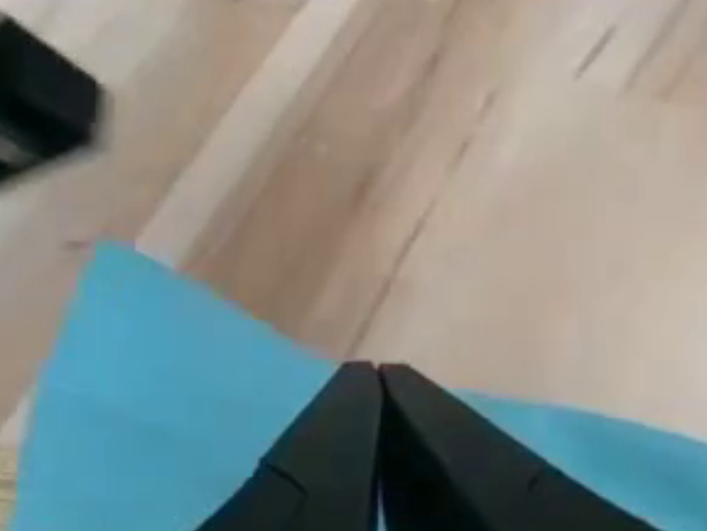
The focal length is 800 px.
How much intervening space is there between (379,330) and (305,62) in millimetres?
103

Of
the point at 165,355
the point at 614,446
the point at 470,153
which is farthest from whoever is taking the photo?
the point at 470,153

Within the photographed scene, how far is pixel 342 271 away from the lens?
228 mm

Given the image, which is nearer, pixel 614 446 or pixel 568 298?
pixel 614 446

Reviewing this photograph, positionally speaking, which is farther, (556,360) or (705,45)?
(705,45)

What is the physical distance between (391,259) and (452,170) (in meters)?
0.034

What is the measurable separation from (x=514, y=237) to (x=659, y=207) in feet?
0.130

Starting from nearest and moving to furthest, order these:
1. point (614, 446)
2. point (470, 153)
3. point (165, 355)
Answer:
point (614, 446) < point (165, 355) < point (470, 153)

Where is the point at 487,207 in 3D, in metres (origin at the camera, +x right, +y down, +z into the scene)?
(0.038, -0.017, 0.231)

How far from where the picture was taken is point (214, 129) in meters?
0.261

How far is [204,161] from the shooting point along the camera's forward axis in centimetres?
25.5

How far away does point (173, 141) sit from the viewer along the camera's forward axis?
26.1 centimetres

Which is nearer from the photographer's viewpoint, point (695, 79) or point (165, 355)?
point (165, 355)

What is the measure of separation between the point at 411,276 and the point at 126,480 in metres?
0.093

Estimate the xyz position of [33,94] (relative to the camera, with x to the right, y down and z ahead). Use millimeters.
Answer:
(-71, -37, 169)

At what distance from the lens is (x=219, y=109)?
0.870ft

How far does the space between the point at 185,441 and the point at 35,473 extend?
42 mm

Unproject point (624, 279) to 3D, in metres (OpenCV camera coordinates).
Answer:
(0.071, 0.004, 0.215)

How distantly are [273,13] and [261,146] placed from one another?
60 mm

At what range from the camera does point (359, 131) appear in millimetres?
251

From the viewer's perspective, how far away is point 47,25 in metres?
0.298

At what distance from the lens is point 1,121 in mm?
181

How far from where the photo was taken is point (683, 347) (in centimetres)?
20.4
